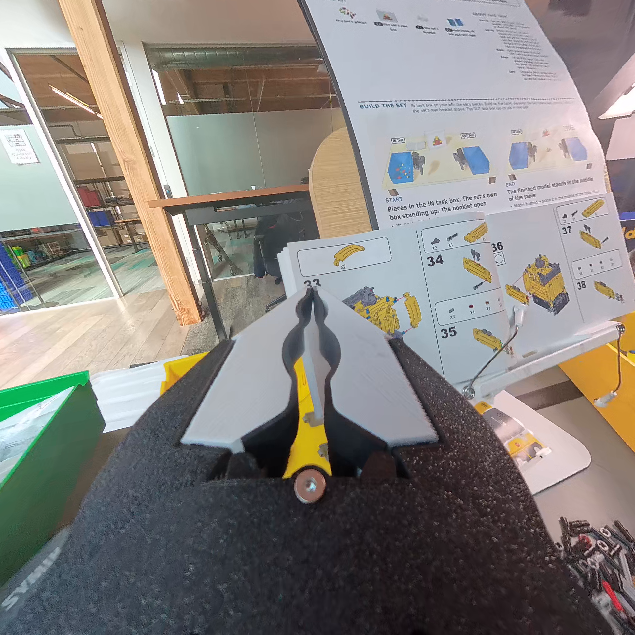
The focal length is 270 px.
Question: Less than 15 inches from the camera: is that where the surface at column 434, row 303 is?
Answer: yep

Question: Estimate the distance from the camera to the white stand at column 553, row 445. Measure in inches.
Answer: around 12.9 inches

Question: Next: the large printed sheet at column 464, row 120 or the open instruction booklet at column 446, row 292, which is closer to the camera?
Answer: the open instruction booklet

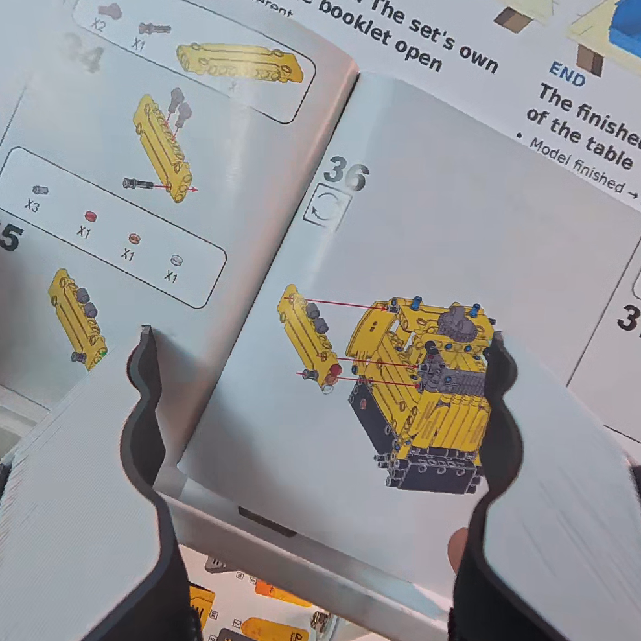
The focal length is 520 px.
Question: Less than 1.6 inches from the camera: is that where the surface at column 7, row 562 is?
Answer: nope

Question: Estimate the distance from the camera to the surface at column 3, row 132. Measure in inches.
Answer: around 5.7 inches

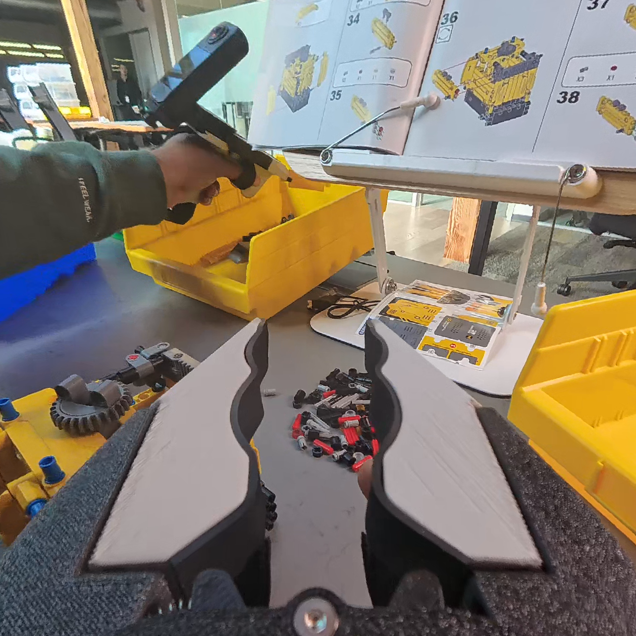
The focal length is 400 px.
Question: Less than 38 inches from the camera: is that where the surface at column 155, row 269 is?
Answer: yep

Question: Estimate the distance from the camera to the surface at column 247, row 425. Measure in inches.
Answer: around 4.0 inches

